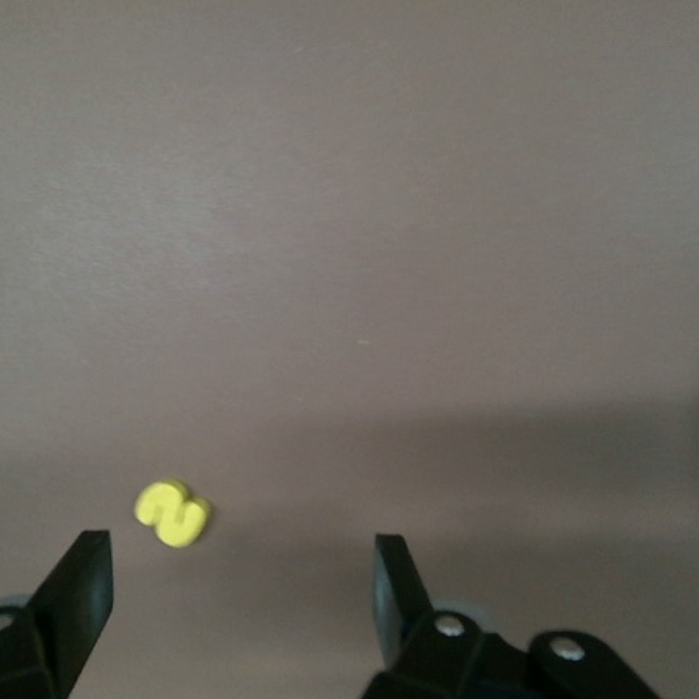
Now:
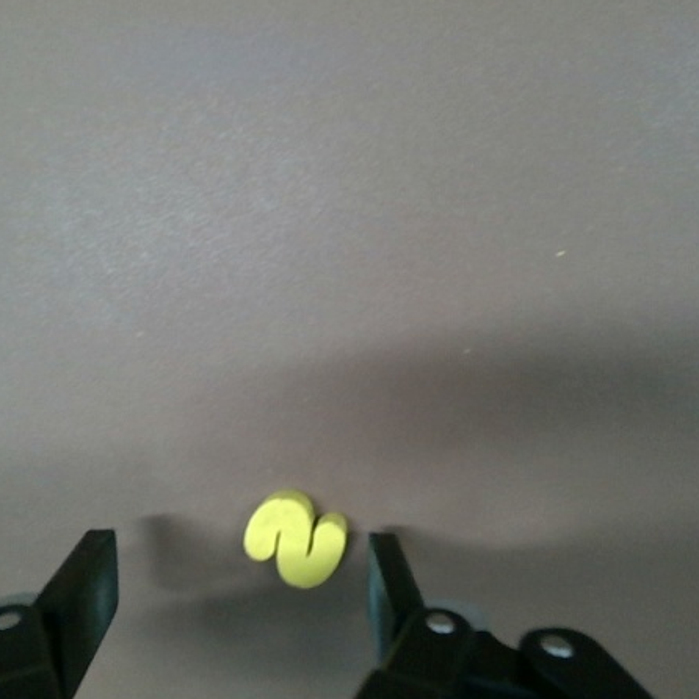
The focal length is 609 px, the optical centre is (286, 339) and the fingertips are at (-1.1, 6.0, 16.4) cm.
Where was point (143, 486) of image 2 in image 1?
[74, 466]
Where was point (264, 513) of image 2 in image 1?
[150, 492]
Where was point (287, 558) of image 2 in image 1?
[164, 525]
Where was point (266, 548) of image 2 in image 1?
[149, 517]
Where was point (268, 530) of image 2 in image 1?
[152, 504]
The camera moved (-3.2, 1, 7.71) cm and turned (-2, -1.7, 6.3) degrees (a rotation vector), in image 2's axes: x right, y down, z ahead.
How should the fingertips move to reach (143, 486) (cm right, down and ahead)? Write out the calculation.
Match in image 1: (74, 466)
Lens distortion: small
Corrected for the turn = (74, 466) rotated by (2, 1.7, -6.3) degrees = (109, 464)
Shift in x = 109 − 143 = -34 px
Pixels from centre = 109 − 286 = -177 px
Depth = (focal length × move right − pixels from centre × move ahead) ÷ shift = (609 × (-3.2) − (-177) × 7.71) ÷ (-34) = (-1948.8 − (-1364.67)) ÷ (-34) = -584.13 ÷ (-34) = 17.2 cm
Right of the camera = (x − centre x) × depth ÷ focal length = (143 − 286) × 17.2 ÷ 609 = -4.0 cm
Down from the camera = (y − centre y) × depth ÷ focal length = (486 − 339) × 17.2 ÷ 609 = 4.2 cm
Offset = (right, down, depth) − fingertips = (-4.0, 4.2, 17.2) − (-1.1, 6.0, 16.4) = (-2.9, -1.8, 0.8) cm
Would the fingertips close on that exact spot? maybe
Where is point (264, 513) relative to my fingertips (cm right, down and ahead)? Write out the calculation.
Match in image 1: (150, 492)
Lens distortion: small
Corrected for the turn = (150, 492) rotated by (2, 1.7, -6.3) degrees = (186, 482)
Shift in x = 186 − 264 = -78 px
Pixels from centre = 186 − 286 = -100 px
Depth = (focal length × move right − pixels from centre × move ahead) ÷ shift = (609 × (-3.2) − (-100) × 7.71) ÷ (-78) = (-1948.8 − (-771)) ÷ (-78) = -1177.8 ÷ (-78) = 15.1 cm
Right of the camera = (x − centre x) × depth ÷ focal length = (264 − 286) × 15.1 ÷ 609 = -0.5 cm
Down from the camera = (y − centre y) × depth ÷ focal length = (513 − 339) × 15.1 ÷ 609 = 4.3 cm
Offset = (right, down, depth) − fingertips = (-0.5, 4.3, 15.1) − (-1.1, 6.0, 16.4) = (0.6, -1.7, -1.3) cm
Would the fingertips close on that exact spot? maybe
